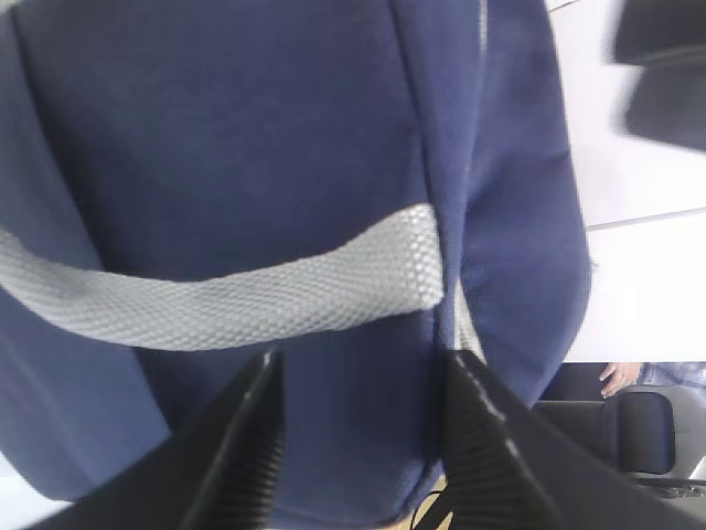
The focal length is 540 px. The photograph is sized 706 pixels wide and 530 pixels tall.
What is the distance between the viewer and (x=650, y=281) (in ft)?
2.496

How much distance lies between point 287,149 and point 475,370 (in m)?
0.059

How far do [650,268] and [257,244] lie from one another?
30.12 inches

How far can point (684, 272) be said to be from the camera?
0.734 meters

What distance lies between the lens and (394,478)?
0.385 feet

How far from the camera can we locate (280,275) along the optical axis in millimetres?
116

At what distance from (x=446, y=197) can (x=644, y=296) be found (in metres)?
0.781

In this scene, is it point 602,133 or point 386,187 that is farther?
point 602,133

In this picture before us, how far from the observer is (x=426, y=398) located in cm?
11.5

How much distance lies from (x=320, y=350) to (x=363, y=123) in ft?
0.160

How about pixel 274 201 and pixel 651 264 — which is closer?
pixel 274 201

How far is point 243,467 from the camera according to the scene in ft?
0.270

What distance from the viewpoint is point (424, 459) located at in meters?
0.117

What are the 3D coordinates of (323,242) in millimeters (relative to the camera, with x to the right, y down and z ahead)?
(-6, -1, 116)

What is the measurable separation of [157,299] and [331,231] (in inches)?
1.63

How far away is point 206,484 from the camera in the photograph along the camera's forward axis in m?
0.069

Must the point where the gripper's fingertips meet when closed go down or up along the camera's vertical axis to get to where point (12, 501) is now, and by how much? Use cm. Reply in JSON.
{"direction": "down", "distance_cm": 7.4}

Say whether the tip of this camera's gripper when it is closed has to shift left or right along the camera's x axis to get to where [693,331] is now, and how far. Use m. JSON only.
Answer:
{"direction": "right", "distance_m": 0.481}

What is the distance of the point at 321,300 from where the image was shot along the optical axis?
0.364 ft

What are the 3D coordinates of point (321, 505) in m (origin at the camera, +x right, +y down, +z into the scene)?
(-0.007, 0.057, 0.120)

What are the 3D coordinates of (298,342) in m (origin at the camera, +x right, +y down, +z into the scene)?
(-0.012, 0.020, 0.116)

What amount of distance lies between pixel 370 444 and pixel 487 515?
3.5cm

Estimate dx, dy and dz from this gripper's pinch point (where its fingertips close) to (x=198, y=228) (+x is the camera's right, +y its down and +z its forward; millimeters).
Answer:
(-38, -40, 2)

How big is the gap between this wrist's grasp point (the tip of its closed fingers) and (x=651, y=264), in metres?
0.746

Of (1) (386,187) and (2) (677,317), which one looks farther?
(2) (677,317)
